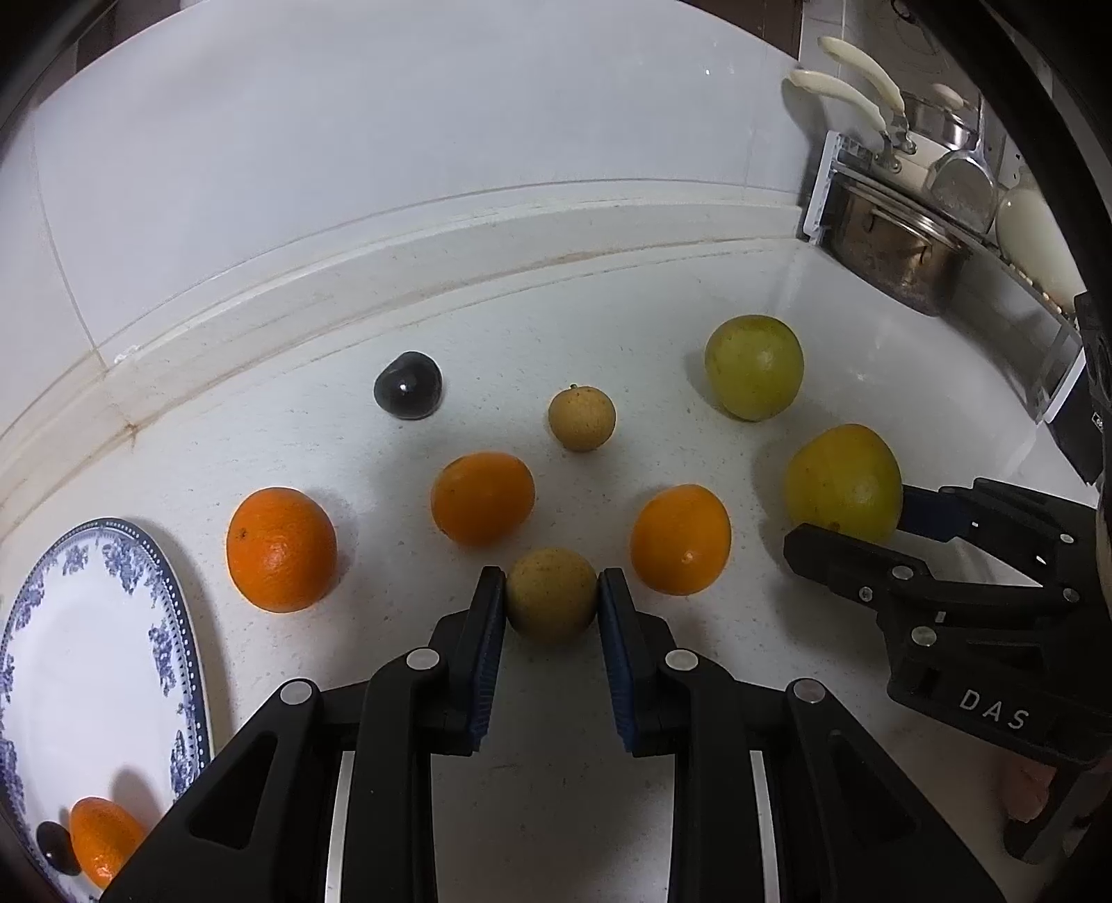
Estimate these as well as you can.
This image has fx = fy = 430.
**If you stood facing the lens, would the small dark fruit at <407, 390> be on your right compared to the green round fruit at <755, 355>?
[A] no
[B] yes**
[B] yes

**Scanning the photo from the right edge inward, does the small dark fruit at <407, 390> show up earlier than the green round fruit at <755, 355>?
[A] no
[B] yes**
[A] no

